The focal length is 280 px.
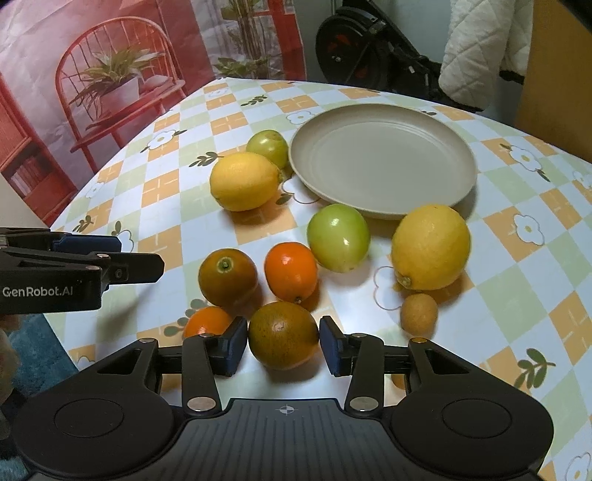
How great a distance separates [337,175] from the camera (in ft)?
0.878

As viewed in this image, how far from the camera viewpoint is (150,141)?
1.365 feet

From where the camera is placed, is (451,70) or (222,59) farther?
(222,59)

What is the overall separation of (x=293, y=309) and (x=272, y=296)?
0.239 feet

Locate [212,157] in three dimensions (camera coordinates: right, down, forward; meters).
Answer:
(-0.095, -0.134, 0.340)

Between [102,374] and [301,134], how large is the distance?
0.970 ft

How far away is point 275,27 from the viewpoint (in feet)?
2.569

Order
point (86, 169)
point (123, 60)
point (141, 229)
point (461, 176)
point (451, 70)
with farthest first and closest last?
point (86, 169) > point (123, 60) > point (451, 70) > point (141, 229) > point (461, 176)

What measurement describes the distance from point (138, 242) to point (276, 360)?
0.224 m

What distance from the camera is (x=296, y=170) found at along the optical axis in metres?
0.248

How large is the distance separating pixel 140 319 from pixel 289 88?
1.463 ft

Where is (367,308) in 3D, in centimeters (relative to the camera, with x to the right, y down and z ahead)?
(6.1, 3.6, 19.3)

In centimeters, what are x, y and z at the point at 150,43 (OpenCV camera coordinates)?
(-43.7, -70.3, 61.3)

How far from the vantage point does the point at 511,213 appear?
208 millimetres

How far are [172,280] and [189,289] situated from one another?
0.073ft

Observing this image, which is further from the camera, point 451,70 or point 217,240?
point 451,70

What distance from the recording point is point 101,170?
0.407 m

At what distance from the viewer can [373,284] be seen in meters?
0.202

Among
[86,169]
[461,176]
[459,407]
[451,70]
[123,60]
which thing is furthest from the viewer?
[86,169]

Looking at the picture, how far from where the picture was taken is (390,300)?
0.192 m

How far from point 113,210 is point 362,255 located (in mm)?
328

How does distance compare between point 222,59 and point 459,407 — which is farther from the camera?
point 222,59

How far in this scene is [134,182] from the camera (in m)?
0.349
